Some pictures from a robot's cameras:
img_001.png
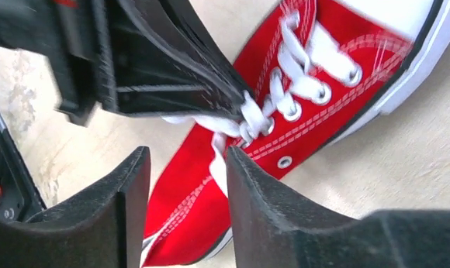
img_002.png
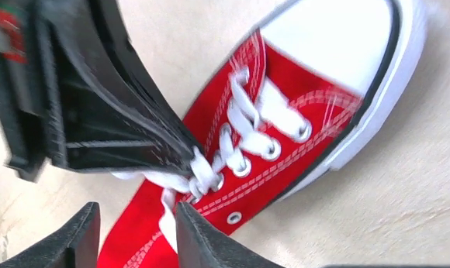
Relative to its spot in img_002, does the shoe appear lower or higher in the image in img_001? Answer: higher
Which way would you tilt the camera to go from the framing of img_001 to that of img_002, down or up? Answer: up
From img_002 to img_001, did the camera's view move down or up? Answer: down
